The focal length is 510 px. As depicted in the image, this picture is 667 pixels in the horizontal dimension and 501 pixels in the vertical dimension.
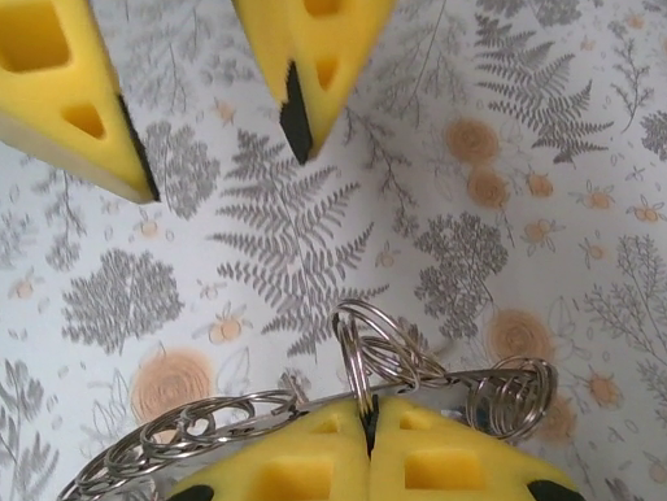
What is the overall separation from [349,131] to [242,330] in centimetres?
15.5

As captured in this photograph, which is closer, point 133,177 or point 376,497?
point 376,497

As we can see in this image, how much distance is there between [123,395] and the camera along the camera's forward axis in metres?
0.266

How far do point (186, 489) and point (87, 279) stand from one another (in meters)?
0.256

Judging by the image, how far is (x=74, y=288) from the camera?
28.8 cm

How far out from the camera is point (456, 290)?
1.001 ft

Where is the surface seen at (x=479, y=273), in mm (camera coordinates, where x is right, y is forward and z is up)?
(91, 311, -14)

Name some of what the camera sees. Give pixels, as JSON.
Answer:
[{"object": "small wire ring", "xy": [356, 349]}, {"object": "keyring", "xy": [177, 434]}]

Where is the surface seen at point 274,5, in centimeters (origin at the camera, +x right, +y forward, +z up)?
(-1.1, 9.7, 4.8)

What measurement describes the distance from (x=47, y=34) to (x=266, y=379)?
0.217m

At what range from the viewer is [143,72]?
14.11 inches

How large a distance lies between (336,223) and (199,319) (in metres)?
0.099

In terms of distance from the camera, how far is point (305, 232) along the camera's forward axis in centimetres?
31.4

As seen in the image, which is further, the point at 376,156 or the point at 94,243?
the point at 376,156

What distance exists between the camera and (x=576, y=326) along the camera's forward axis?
0.987 ft

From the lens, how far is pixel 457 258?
31.4 cm

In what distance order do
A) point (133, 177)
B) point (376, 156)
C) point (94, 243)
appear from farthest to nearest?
1. point (376, 156)
2. point (94, 243)
3. point (133, 177)

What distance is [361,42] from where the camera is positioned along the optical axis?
96mm
